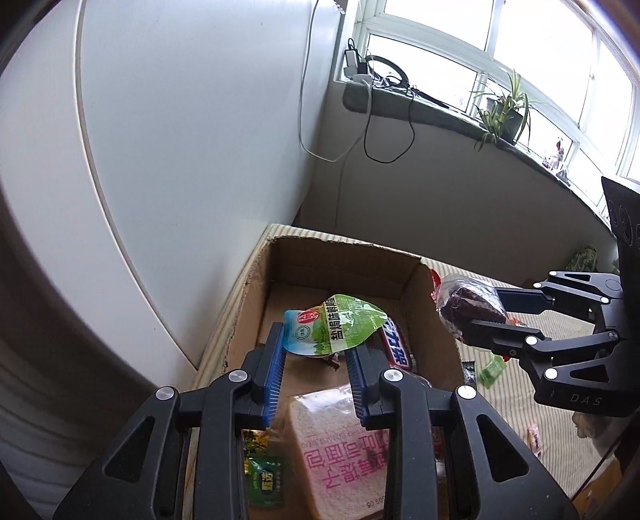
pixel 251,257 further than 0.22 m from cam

yes

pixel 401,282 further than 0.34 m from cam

no

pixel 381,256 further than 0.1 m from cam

yes

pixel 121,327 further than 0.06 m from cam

yes

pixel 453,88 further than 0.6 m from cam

yes

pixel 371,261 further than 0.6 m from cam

no

